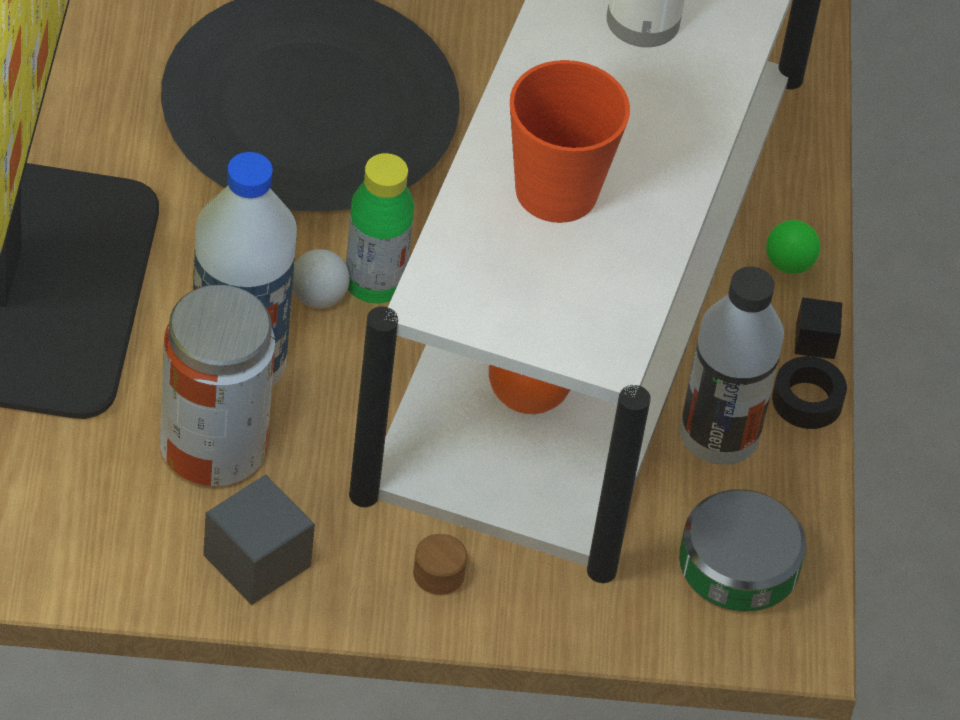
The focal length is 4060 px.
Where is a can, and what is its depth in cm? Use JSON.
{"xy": [742, 550], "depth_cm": 279.0}
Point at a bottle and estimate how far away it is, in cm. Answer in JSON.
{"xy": [380, 230], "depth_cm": 287.6}
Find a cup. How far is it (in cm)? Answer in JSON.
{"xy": [565, 137], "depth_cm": 275.8}
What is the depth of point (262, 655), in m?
2.760
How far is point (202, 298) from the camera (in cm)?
274.9
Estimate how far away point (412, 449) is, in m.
2.847
